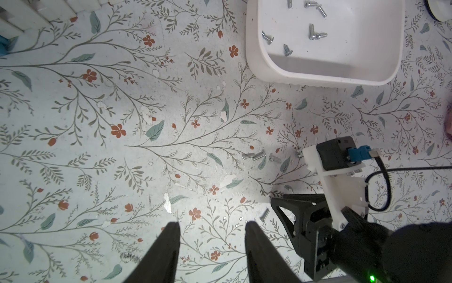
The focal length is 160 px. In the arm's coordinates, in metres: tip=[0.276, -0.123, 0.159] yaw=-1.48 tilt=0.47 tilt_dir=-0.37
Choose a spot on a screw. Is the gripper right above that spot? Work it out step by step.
Screw: pixel (267, 38)
Going straight down, the gripper lands at: (193, 170)
Error right in the image ≈ 0.118 m
Error up in the image ≈ 0.196 m
Image right, in the arm's axes = (cos(yaw), sin(yaw)) = (cos(-1.48), sin(-1.48)) = (0.091, -0.996)
Image up, in the arm's axes = (-sin(yaw), cos(yaw)) = (0.996, 0.091)
Move = error right × image right + error up × image up = 0.118 × (0.091, -0.996) + 0.196 × (0.996, 0.091) = (0.206, -0.100) m
New position = tip + move = (0.276, -0.123) + (0.206, -0.100) = (0.482, -0.223) m
Length of the move = √(0.206² + (-0.100)²) = 0.229 m
Lined up (within 0.02 m)? 0.229 ≥ 0.02, so no
